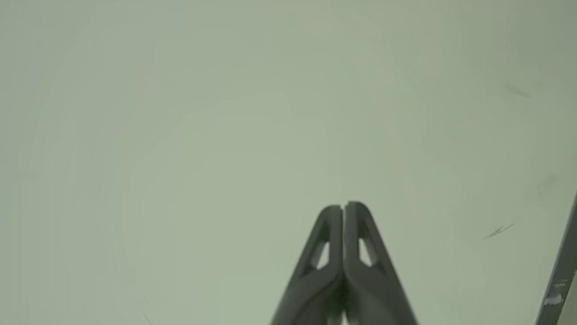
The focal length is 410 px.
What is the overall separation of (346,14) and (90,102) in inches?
12.98

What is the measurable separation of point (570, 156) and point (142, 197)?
0.642m

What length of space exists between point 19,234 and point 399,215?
582 mm

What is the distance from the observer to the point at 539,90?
0.538 meters

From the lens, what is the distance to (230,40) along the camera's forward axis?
50.3 centimetres

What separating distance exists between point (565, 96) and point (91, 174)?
0.663m

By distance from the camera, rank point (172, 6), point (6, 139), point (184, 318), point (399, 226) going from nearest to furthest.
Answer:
point (172, 6)
point (6, 139)
point (399, 226)
point (184, 318)

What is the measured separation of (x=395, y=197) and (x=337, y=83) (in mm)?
208

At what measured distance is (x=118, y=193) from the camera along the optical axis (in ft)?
1.987

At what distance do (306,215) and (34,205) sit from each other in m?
0.391

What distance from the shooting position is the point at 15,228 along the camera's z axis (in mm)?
626

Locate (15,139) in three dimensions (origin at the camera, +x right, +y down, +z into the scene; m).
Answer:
(-0.349, -0.028, 0.555)

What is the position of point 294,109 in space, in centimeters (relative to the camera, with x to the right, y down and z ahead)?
(1.0, -6.9, 54.9)

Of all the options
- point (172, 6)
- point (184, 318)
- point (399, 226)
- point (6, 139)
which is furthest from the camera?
point (184, 318)

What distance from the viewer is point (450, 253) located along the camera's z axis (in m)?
0.688

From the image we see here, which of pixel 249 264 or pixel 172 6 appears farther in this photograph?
pixel 249 264

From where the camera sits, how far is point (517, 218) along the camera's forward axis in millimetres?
652

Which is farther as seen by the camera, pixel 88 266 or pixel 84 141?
pixel 88 266

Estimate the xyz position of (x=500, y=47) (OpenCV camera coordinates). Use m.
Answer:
(0.267, -0.145, 0.509)

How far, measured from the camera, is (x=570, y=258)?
0.693m

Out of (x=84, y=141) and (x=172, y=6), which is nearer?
(x=172, y=6)

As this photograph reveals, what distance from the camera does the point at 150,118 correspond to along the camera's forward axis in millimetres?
550

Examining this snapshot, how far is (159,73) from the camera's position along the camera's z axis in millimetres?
521
